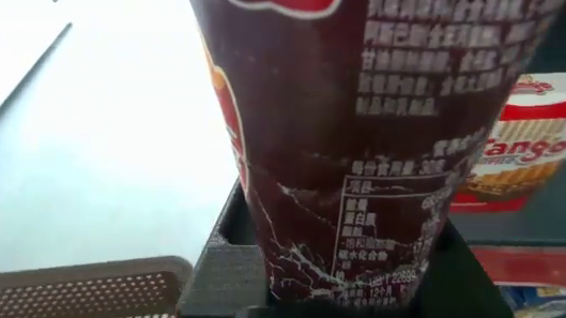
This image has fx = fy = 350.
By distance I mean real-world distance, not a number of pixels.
Question: Quick check: how far is the spot at pixel (110, 300) from the spot at pixel (86, 298)?
Answer: About 26 mm.

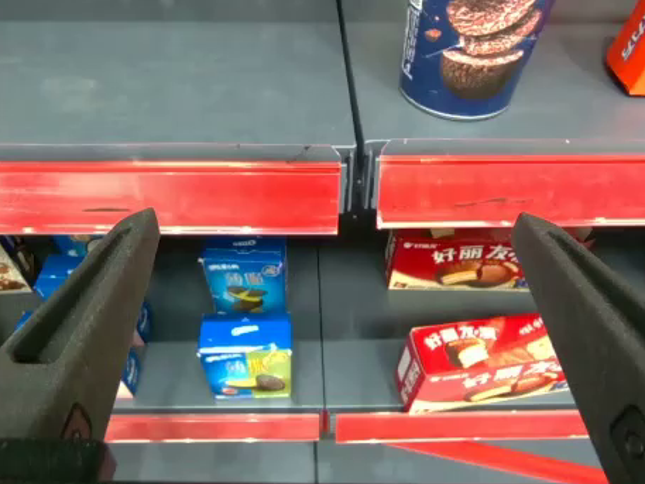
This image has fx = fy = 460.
Question: Quick check: how far is the spot at pixel (531, 400) from the spot at pixel (405, 55)?
Answer: About 460 mm.

